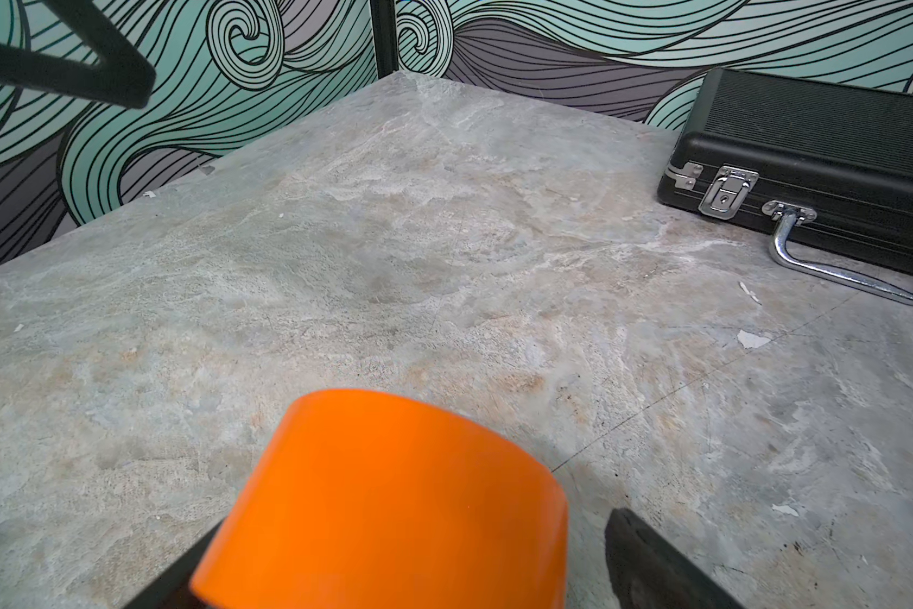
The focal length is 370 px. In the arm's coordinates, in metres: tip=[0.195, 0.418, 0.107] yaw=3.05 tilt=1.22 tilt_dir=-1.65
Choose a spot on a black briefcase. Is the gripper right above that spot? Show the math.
Black briefcase: at (806, 161)
Where the gripper would land: (425, 531)
Offset right in the picture: about 0.295 m
Offset up in the picture: about 0.257 m
Picture right, in the arm's axes = (cos(yaw), sin(yaw)) = (cos(3.05), sin(3.05)) = (-0.996, 0.091)
Picture up, in the arm's axes = (-sin(yaw), cos(yaw)) = (-0.091, -0.996)
Move = offset right * picture right + offset up * picture up = 0.295 * (-0.996, 0.091) + 0.257 * (-0.091, -0.996) = (-0.317, -0.229) m
Target = tip + move = (0.195, 0.418) + (-0.317, -0.229) = (-0.122, 0.189) m
Length of the move = sqrt((-0.317)^2 + (-0.229)^2) = 0.391 m
Lined up (within 0.02 m)? 0.391 >= 0.02, so no
